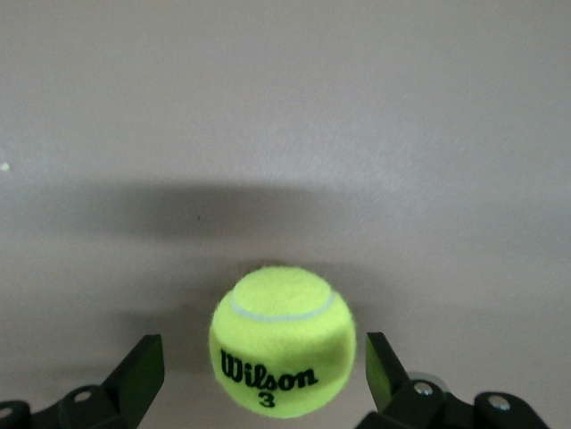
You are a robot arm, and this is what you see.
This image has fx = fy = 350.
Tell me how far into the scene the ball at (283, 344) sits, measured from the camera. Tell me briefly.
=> The ball at (283, 344) sits about 0.136 m away.
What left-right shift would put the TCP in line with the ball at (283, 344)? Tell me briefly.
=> Probably 0.009 m right.
